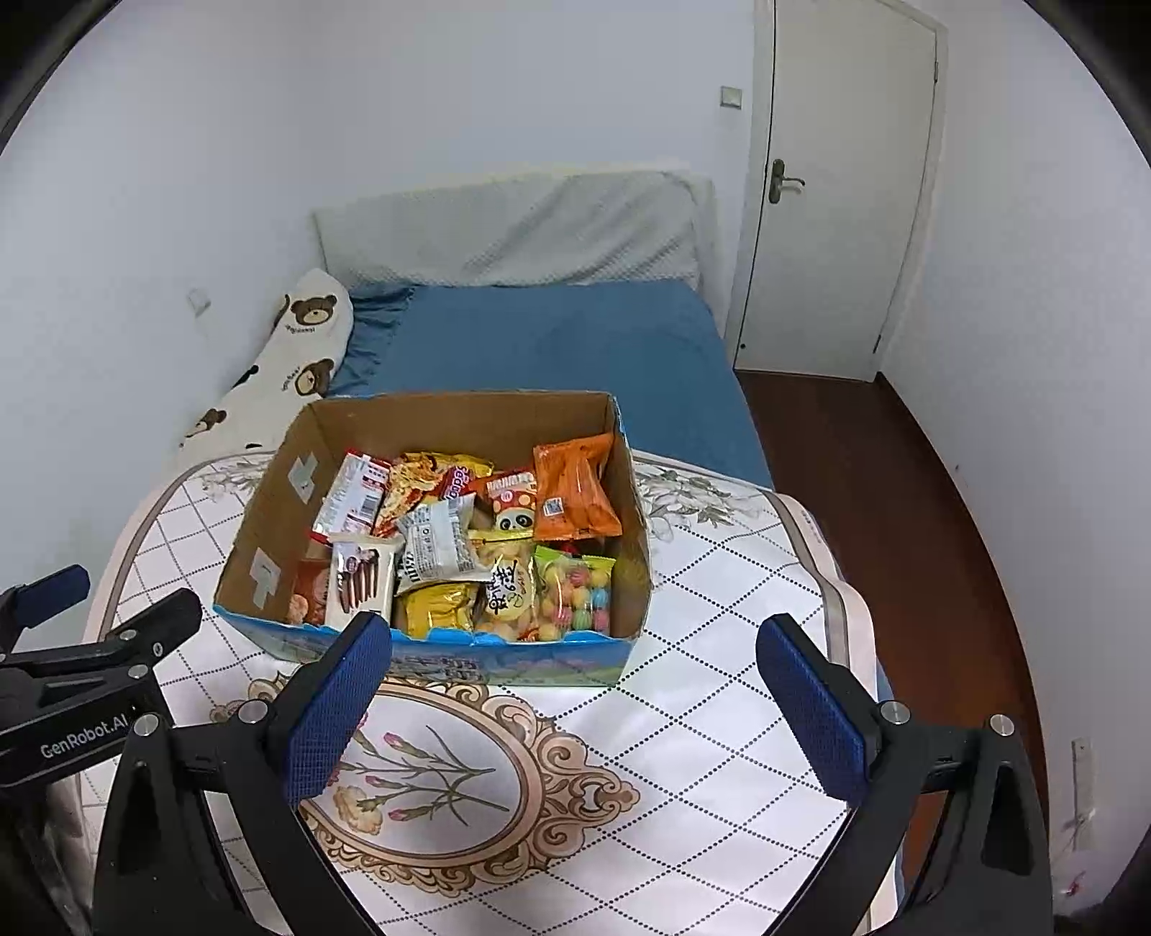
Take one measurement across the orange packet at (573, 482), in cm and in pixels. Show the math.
Real span ≈ 9.6 cm
Opposite edges: (570, 440), (578, 540)
Span in pixels = sqrt((578 - 570)^2 + (540 - 440)^2) = 100 px
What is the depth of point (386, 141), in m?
1.202
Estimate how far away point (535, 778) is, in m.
0.304
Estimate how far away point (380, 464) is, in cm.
47.2
